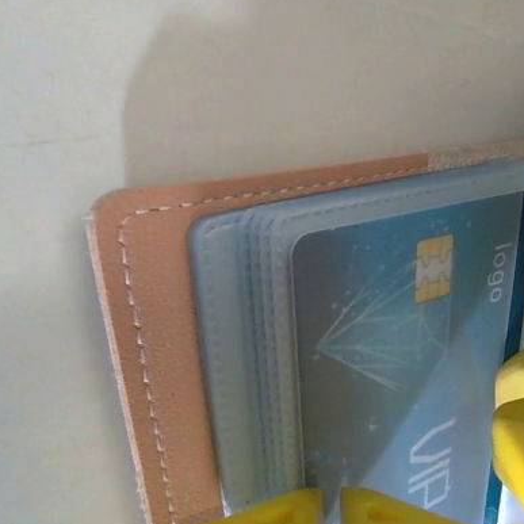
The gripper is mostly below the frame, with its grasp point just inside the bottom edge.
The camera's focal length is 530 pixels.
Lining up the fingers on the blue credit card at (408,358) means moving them 1.4 cm to the right and 2.5 cm up.
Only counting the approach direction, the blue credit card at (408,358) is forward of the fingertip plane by 1.1 cm.
